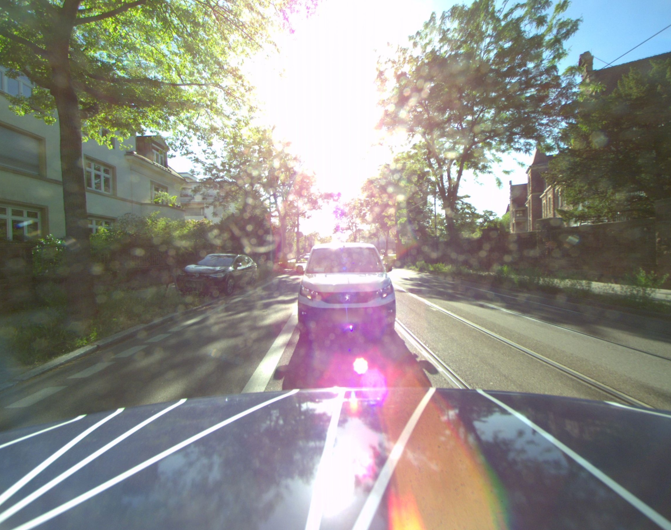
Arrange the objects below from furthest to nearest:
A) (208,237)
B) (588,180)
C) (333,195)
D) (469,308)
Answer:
(333,195)
(208,237)
(588,180)
(469,308)

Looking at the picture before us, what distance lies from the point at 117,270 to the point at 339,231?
63.2 metres

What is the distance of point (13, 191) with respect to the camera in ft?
37.7

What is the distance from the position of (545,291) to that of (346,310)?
781 centimetres

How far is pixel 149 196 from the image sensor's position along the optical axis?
19.7 meters

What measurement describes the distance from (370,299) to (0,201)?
52.0ft

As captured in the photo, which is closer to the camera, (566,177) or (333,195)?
(566,177)

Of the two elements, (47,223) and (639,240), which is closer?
(639,240)

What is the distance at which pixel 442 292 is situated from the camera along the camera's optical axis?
10.7 metres

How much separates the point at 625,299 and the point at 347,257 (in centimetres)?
653

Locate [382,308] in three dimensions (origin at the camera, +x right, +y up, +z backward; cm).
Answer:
(79, -72, -441)

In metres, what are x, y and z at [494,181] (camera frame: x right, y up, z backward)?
(10.48, 5.50, -16.96)

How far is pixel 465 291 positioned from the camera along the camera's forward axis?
1083 centimetres

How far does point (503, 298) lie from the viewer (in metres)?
9.09

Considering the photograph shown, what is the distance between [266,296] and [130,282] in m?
5.62

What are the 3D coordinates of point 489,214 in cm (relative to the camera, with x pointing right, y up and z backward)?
(4427, 1443, -7415)

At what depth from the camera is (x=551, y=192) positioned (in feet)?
140

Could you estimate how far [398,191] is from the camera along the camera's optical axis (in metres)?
24.1

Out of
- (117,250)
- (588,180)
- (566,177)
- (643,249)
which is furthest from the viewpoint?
(566,177)

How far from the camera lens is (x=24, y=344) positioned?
4345mm

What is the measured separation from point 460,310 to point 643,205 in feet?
59.3

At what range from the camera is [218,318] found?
748 centimetres

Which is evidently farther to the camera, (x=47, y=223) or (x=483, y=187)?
(x=483, y=187)
